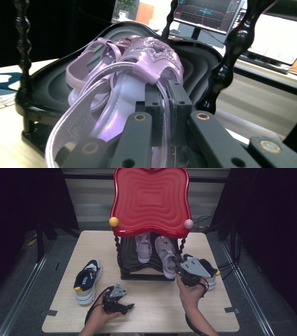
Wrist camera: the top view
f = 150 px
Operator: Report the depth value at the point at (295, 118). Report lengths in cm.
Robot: Approximately 123.0 centimeters
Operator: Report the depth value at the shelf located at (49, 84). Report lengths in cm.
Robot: Approximately 25.1 centimeters
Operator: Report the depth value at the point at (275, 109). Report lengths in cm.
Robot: Approximately 128.2 centimeters
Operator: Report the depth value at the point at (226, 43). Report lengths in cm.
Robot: Approximately 10.4 centimeters
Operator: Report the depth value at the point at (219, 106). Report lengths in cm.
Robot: Approximately 150.6 centimeters
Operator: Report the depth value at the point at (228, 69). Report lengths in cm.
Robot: Approximately 10.5 centimeters
